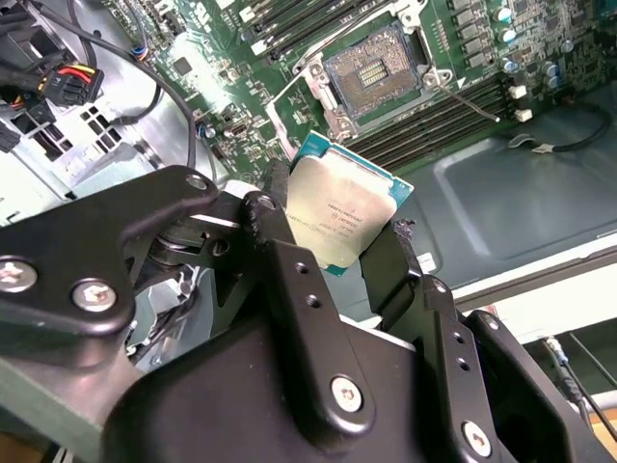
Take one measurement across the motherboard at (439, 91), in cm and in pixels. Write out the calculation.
Real span ≈ 31.1 cm
Opposite edges: (178, 91), (587, 91)
Span in the image = 587 - 178 = 409 px
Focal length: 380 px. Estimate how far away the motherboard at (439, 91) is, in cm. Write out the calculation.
Depth = focal length × real span / span in the image = 380 × 31.1 / 409 = 28.9 cm
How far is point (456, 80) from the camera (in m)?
0.283
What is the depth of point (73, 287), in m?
0.060
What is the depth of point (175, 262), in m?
0.100
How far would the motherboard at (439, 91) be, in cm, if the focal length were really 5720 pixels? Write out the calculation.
Depth = focal length × real span / span in the image = 5720 × 31.1 / 409 = 434.9 cm
